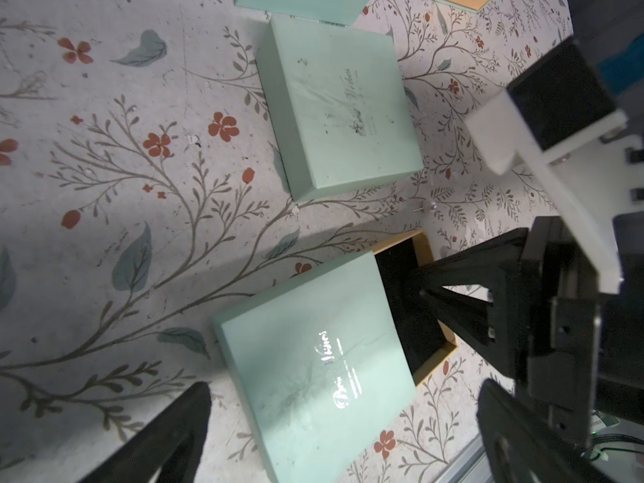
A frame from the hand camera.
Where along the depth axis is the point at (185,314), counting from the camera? Approximately 0.15 meters.
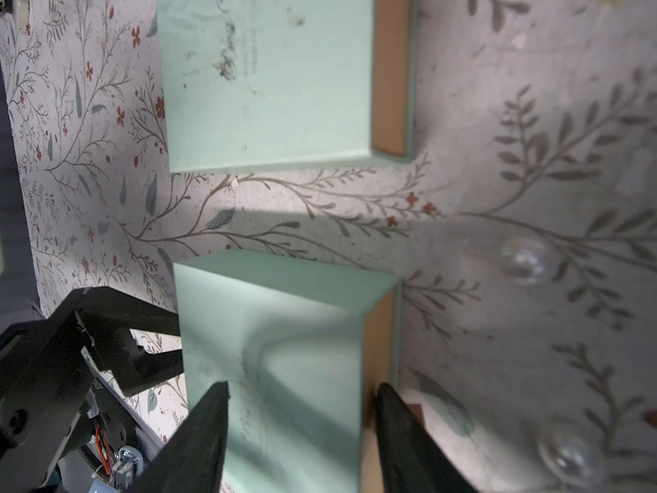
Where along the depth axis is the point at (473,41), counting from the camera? Approximately 0.08 meters.
